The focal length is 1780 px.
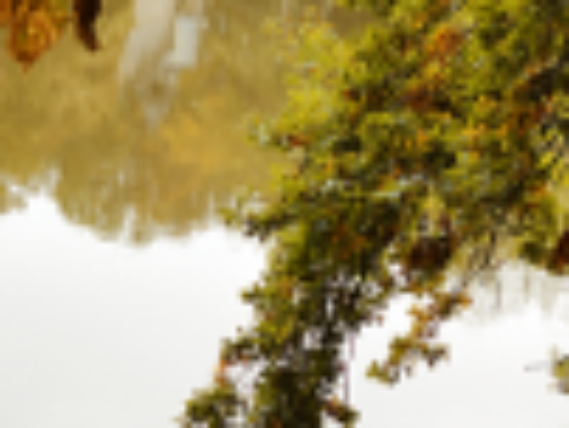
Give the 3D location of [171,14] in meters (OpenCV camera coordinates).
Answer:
(-1.34, -2.36, 21.59)

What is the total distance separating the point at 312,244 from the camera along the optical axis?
584cm

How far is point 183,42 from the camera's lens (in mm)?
19356

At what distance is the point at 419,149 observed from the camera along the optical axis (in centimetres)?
555

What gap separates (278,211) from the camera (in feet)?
19.6

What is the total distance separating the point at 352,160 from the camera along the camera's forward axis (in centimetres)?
572

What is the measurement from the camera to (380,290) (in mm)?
6060

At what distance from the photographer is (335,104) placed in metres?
5.84

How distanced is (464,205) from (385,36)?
0.74m

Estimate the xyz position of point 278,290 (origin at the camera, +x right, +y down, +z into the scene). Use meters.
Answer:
(-0.03, 0.25, 6.04)

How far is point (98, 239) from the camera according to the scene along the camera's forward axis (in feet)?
35.8

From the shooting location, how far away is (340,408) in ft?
19.6

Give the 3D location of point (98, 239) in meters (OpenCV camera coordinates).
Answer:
(-1.11, 0.15, 10.93)
